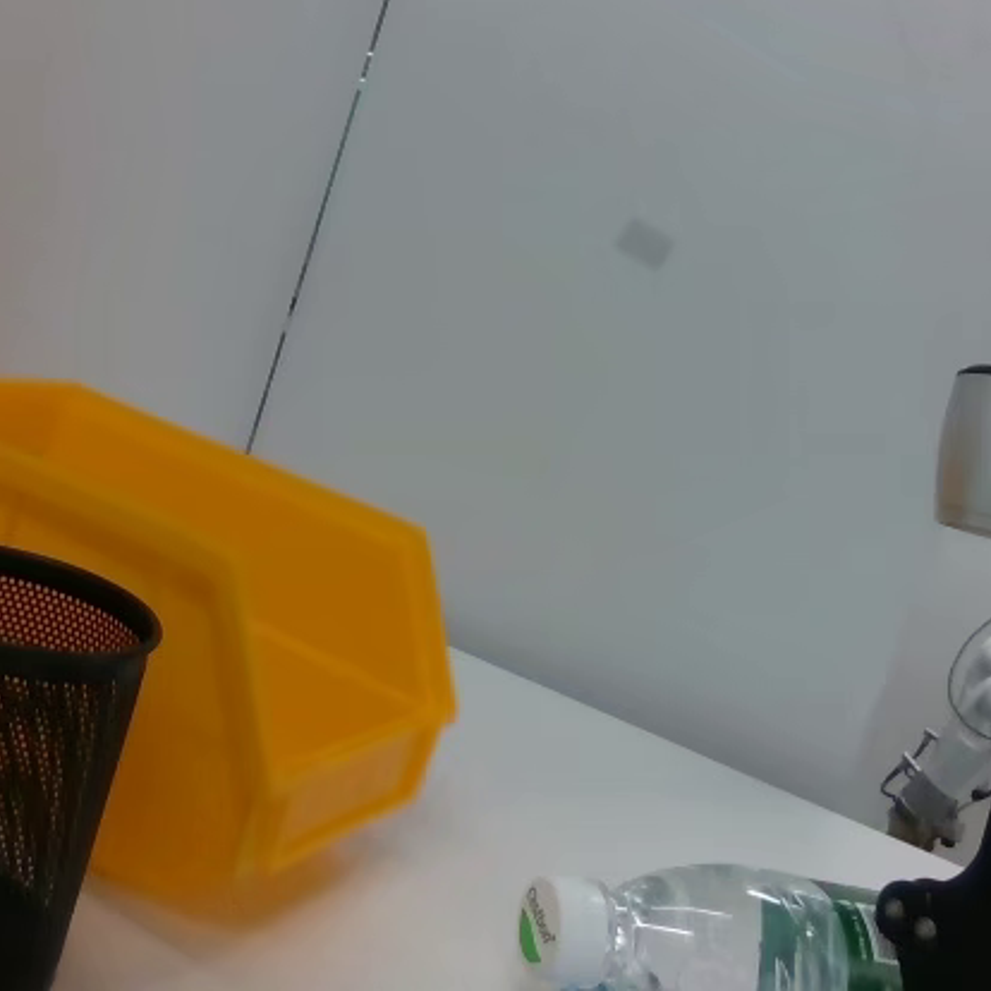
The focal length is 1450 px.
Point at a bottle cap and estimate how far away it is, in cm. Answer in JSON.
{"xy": [566, 913], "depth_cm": 45.5}
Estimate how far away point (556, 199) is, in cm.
86.0
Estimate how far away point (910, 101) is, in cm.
79.7
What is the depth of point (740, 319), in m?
0.830
